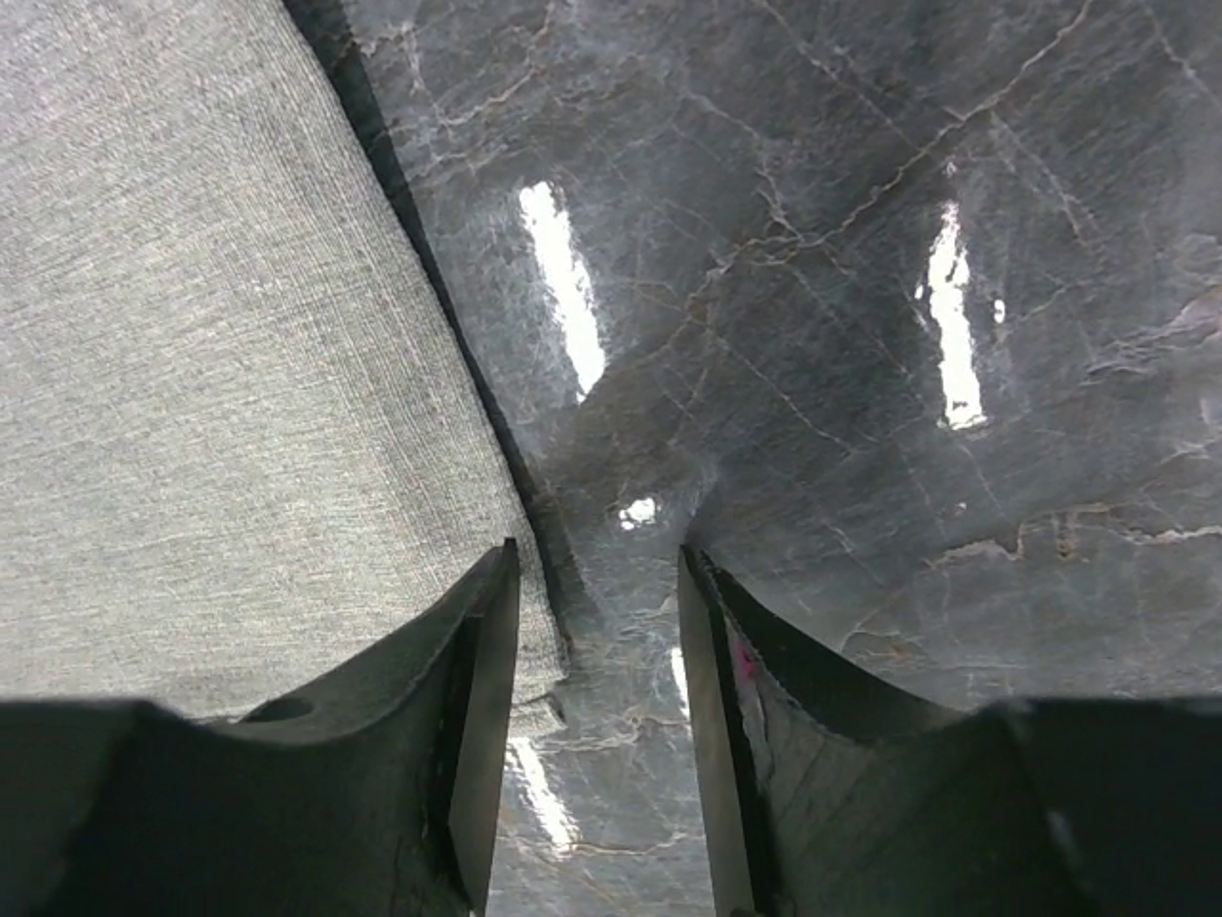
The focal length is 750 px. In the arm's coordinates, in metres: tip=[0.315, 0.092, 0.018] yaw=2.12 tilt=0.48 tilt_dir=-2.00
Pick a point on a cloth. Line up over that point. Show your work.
Cloth: pixel (256, 469)
Going straight down, the gripper lands at: (608, 544)
Offset right in the picture ~ -0.083 m
Offset up in the picture ~ 0.008 m
Picture right, in the arm's axes = (cos(yaw), sin(yaw)) = (cos(2.12), sin(2.12)) = (-0.522, 0.853)
Picture up, in the arm's axes = (-sin(yaw), cos(yaw)) = (-0.853, -0.522)
Move = offset right * picture right + offset up * picture up = -0.083 * (-0.522, 0.853) + 0.008 * (-0.853, -0.522) = (0.037, -0.075) m
New position = tip + move = (0.315, 0.092) + (0.037, -0.075) = (0.352, 0.017) m
Length of the move = sqrt(0.037**2 + (-0.075)**2) = 0.084 m
Lined up to begin with (within 0.02 m)? 0.084 >= 0.02, so no
